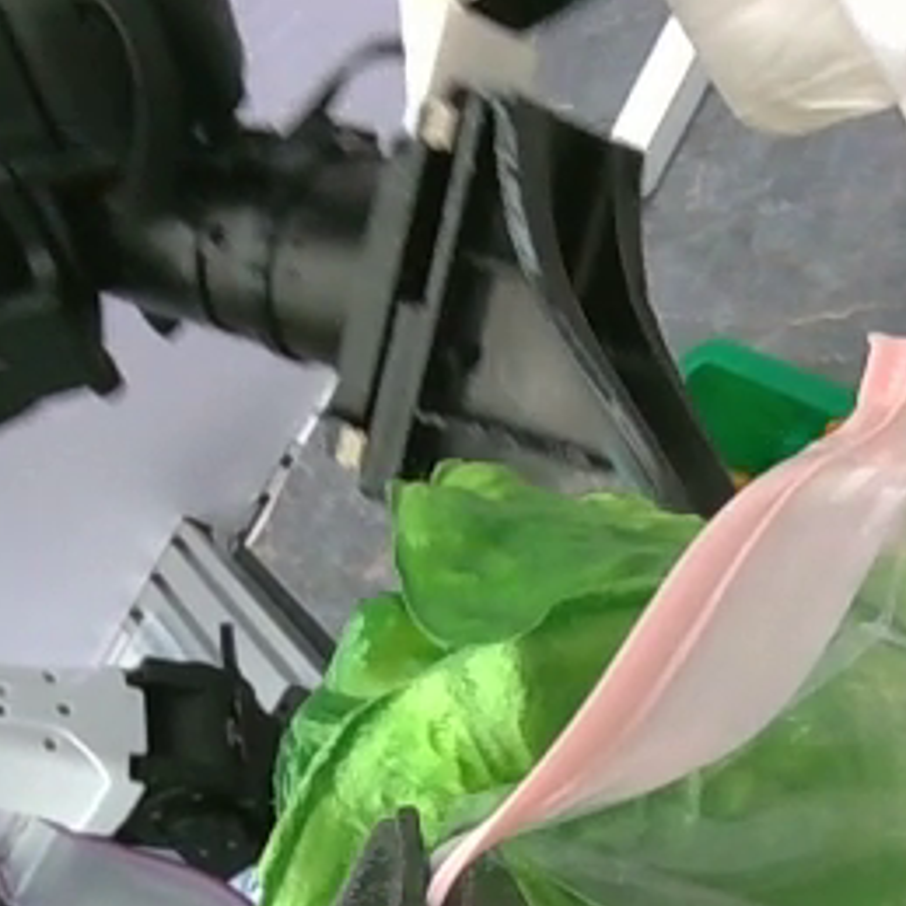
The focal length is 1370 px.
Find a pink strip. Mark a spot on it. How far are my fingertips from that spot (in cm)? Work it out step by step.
Where the fingertips would meet: at (437, 848), depth ≈ 14.9 cm
Pink strip: at (743, 568), depth ≈ 14.9 cm
Forward = object depth - fingertip depth = 14.9 - 14.9 = 0.0 cm
Right of the fingertips ≈ 3.3 cm
Down from the fingertips ≈ -3.0 cm
Distance = sqrt(forward^2 + right^2 + down^2) = sqrt(0.0^2 + 3.3^2 + (-3.0)^2) = 4.5 cm
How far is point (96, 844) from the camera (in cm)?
90.5
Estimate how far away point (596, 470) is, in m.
0.329
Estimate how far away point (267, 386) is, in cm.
92.7
